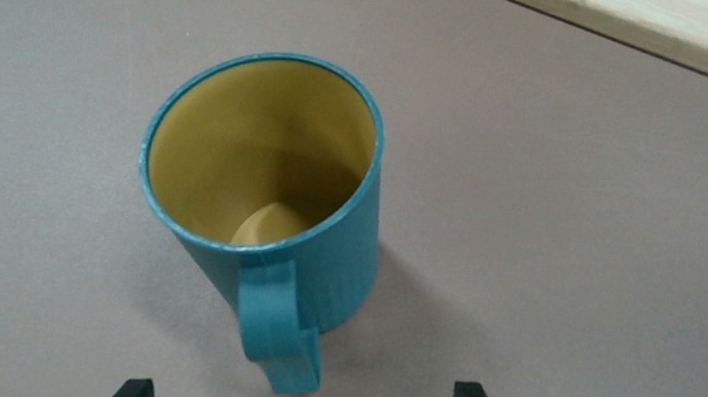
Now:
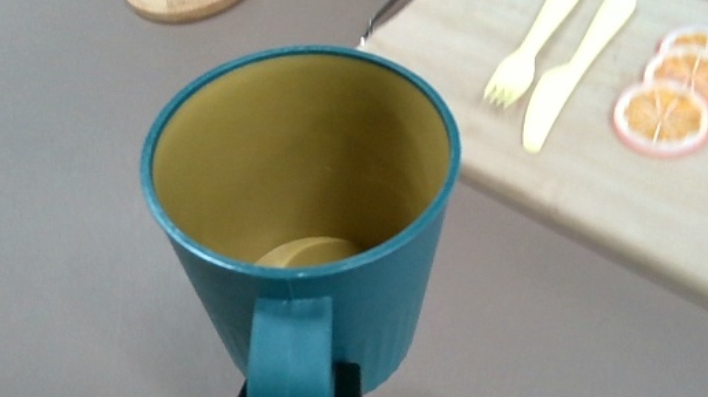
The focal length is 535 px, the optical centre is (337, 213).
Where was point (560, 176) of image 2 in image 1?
out of view
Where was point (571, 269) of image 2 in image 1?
[598, 59]
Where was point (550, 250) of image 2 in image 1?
[576, 44]
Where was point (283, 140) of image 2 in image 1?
moved
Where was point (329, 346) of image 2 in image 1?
moved
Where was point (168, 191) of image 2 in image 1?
moved
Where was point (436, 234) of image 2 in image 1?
moved
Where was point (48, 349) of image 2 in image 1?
[54, 139]
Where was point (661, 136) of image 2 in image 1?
out of view
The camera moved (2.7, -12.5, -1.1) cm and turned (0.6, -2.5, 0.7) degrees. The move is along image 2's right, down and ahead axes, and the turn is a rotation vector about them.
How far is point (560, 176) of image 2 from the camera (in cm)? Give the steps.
Match in image 1: out of view, so can't triangulate
Estimated depth ≈ 33.9 cm
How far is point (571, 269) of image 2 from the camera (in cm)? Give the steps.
Match in image 1: (598, 59)
Lens distortion: small
Corrected for the turn = (598, 59) rotated by (-0.6, 2.5, -0.7) degrees = (625, 58)
Parallax in y = 58 − 269 = -211 px
Pixels from centre = 58 − 213 = -155 px
Depth = (focal length × move down − pixels from centre × move ahead) / parallax = (535 × (-12.5) − (-155) × (-1.1)) / (-211) = (-6687.5 − 170.5) / (-211) = -6858 / (-211) = 32.5 cm
